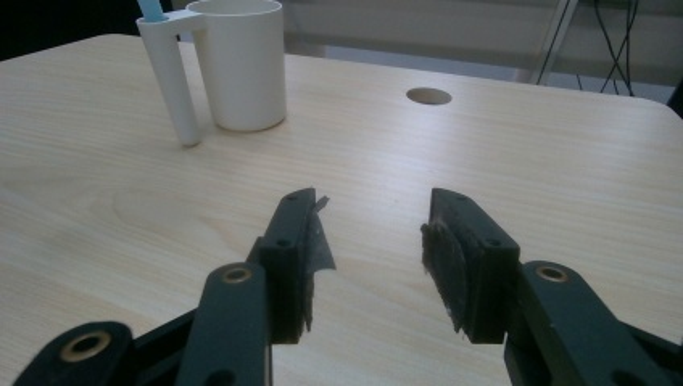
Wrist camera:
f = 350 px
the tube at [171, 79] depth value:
253 millimeters
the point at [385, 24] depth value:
1532 millimeters
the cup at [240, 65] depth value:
273 millimeters
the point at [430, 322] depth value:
166 millimeters
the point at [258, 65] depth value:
279 millimeters
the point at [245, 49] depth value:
267 millimeters
